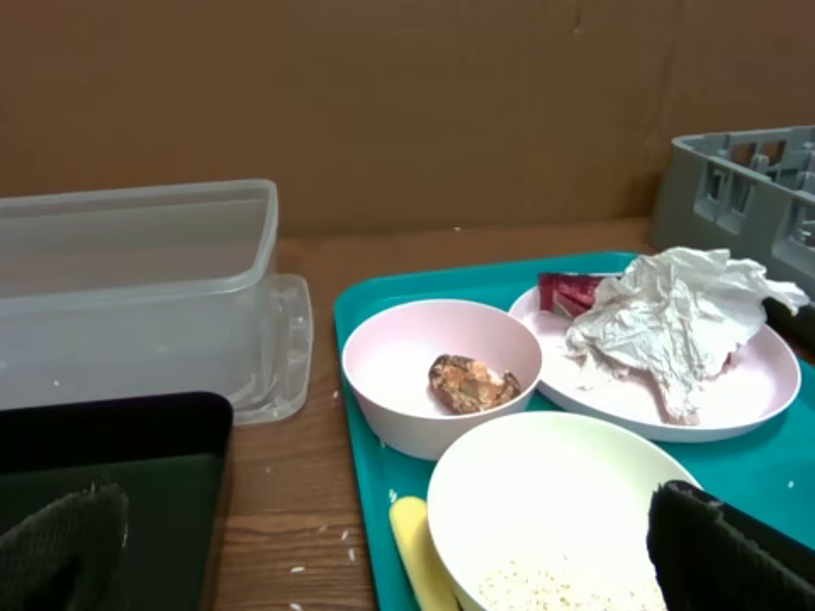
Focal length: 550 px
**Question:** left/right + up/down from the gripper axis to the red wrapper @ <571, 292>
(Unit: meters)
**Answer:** 0.137 right, 0.101 down

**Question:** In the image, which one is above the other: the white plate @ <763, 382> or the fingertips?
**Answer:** the white plate @ <763, 382>

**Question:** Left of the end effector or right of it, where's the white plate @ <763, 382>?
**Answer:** right

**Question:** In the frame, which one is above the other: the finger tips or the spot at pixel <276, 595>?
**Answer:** the finger tips

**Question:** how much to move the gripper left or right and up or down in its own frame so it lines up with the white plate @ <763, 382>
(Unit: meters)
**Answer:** 0.239 right, 0.125 down

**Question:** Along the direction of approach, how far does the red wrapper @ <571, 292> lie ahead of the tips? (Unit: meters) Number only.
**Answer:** 0.307

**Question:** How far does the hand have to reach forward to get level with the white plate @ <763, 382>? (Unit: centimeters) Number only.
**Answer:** 22.3

